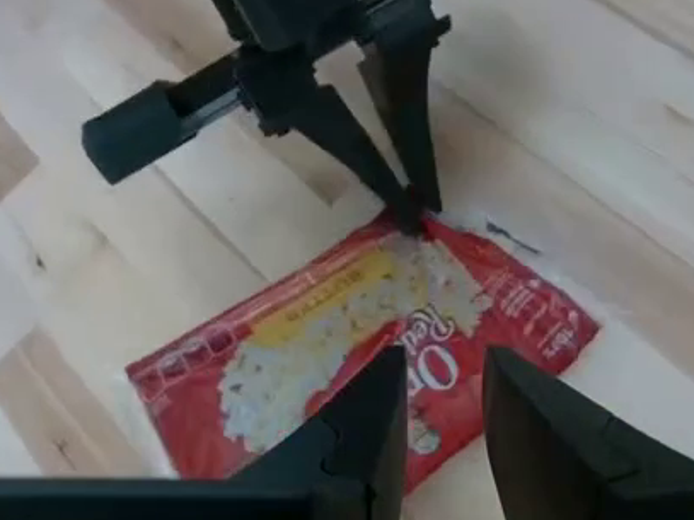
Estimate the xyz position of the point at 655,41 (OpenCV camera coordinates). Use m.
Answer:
(0.139, -0.099, 0.240)

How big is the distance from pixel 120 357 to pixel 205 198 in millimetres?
84

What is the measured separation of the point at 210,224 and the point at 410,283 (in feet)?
0.347

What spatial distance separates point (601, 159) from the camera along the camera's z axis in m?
0.233

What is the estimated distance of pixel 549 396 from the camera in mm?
78

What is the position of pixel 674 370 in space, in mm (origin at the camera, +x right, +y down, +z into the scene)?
(125, 42, 200)

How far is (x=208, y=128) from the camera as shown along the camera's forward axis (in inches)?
11.48

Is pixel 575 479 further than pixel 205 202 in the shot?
No

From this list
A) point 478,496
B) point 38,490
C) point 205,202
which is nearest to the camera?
point 38,490

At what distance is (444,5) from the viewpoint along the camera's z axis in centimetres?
27.5

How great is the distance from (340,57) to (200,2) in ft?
0.310

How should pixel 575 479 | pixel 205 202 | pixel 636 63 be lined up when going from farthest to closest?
pixel 205 202
pixel 636 63
pixel 575 479

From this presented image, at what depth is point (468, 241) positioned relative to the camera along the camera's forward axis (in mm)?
236

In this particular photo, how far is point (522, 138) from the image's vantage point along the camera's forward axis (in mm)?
246

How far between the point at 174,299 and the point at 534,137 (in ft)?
0.593

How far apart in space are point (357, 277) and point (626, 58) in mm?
157

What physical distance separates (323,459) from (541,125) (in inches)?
8.61

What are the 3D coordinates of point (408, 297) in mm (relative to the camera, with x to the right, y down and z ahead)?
(25, 15, 224)

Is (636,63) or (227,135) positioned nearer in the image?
(636,63)

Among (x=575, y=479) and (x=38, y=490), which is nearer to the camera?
(x=38, y=490)

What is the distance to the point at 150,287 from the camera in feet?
0.892

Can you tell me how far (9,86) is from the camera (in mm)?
339

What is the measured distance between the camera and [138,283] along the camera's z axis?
0.275 metres
